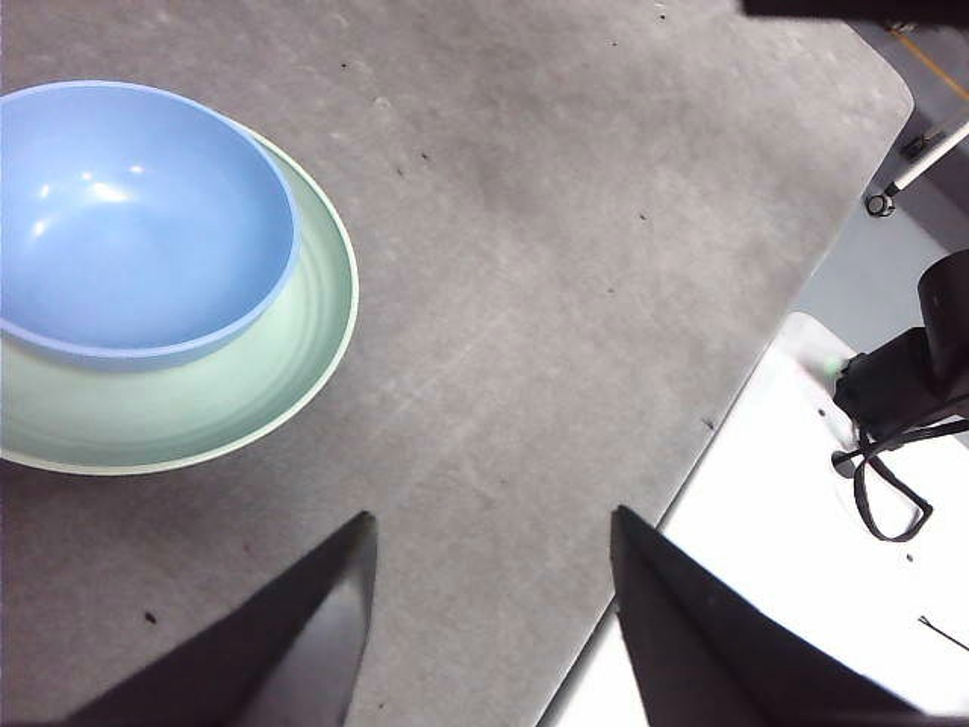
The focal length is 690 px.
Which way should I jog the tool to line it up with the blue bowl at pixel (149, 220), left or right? left
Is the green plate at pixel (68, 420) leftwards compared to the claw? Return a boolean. True
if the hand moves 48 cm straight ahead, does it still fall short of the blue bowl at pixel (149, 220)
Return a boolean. False
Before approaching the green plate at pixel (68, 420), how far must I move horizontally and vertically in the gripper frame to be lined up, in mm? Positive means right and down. (-166, 43)
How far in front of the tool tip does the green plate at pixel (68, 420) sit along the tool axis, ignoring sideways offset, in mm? 138
